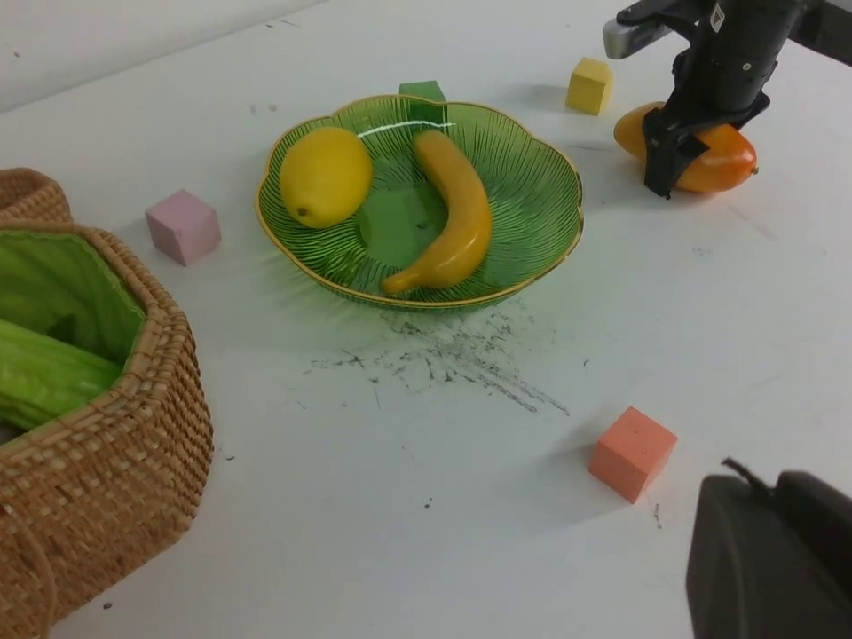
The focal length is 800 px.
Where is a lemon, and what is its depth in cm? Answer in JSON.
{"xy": [327, 165], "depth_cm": 58.6}
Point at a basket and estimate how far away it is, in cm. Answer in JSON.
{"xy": [11, 540], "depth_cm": 35.1}
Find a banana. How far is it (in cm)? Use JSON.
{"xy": [449, 260], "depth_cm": 57.1}
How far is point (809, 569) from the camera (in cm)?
8.7
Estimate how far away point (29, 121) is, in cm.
68.5
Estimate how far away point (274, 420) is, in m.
0.499
